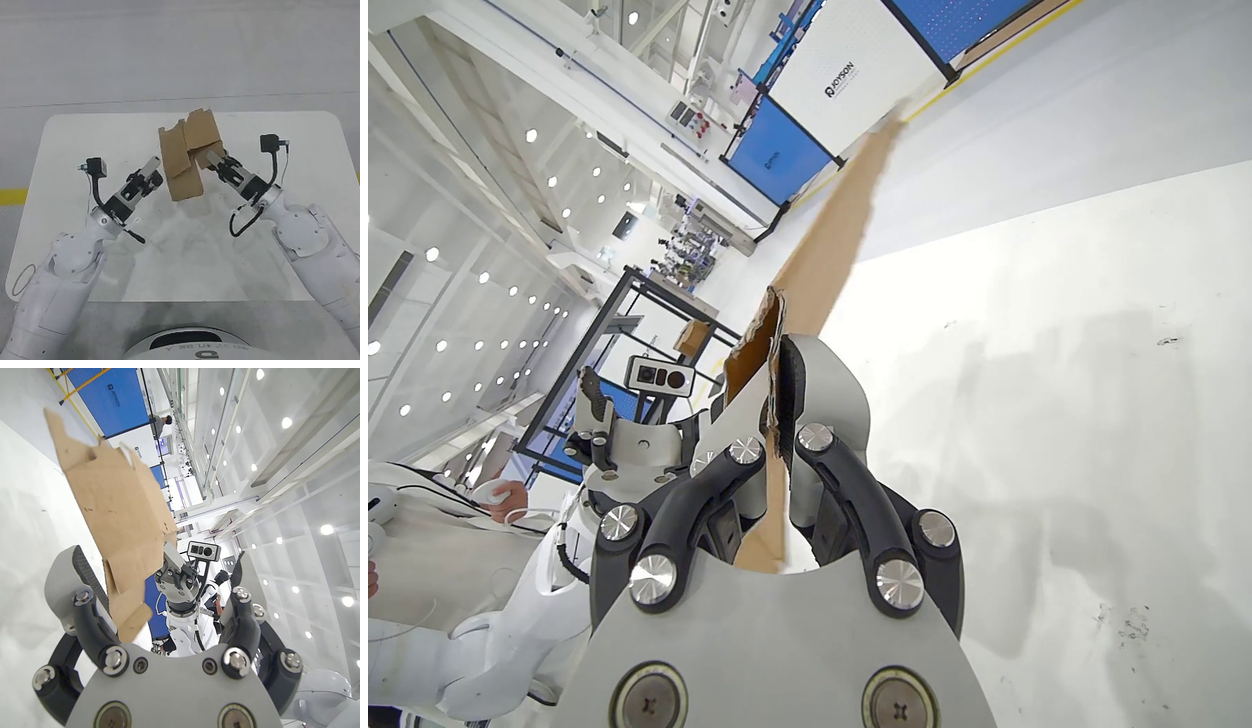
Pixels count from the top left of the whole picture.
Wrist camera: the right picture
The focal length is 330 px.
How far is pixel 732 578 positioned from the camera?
61 millimetres

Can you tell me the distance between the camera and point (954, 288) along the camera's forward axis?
14.32 inches

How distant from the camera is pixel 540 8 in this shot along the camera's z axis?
2.244 m

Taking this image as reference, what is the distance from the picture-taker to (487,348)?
204.06 inches

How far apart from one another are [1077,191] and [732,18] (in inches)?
174.81

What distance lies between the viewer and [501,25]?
6.777ft

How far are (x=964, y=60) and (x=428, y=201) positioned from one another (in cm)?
517.1

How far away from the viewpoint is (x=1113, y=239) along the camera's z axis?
24.2 centimetres

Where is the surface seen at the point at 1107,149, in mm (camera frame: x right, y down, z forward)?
(1097, -709, 1022)

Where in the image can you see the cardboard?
[837,227]

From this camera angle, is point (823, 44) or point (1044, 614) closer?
point (1044, 614)

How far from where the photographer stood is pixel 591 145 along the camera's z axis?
16.244ft

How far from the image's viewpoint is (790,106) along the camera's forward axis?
2.884 metres

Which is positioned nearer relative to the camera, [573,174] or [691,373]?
[691,373]

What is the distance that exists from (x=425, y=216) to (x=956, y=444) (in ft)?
17.305

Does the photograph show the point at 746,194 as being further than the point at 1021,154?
Yes

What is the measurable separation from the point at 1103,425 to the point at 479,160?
5.506 m

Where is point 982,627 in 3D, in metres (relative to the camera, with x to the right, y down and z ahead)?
(0.122, 0.173, 0.196)
